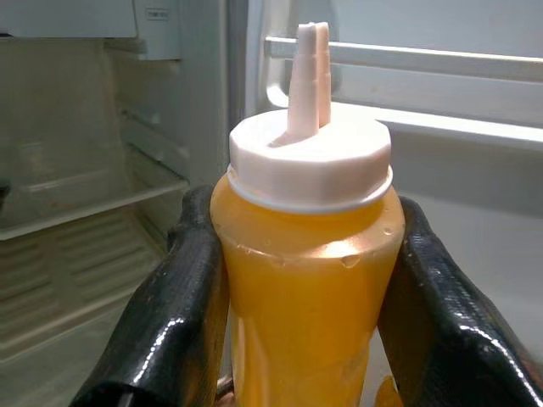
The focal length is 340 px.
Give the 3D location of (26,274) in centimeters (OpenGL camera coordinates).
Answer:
(-39.4, -12.1, -53.4)

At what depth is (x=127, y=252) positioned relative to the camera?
59.5 centimetres

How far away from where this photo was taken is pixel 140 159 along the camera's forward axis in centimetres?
61.6

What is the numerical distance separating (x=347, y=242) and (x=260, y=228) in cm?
1.7

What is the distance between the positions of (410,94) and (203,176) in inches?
11.86

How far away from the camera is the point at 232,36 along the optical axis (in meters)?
0.34

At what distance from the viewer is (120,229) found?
2.113 ft

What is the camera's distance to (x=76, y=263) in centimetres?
56.2

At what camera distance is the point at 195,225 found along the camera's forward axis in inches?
2.82

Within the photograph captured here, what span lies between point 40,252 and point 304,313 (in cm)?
65.8

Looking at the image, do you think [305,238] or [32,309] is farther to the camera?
[32,309]

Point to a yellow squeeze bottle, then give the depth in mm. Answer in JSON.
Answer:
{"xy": [305, 280], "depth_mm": 62}

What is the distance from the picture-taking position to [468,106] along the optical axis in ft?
0.74

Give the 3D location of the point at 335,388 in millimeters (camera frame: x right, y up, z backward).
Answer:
(15, -46, -82)

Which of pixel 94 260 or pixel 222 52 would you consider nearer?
pixel 222 52

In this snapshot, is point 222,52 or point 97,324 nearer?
point 222,52

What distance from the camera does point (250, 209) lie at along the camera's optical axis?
0.222ft
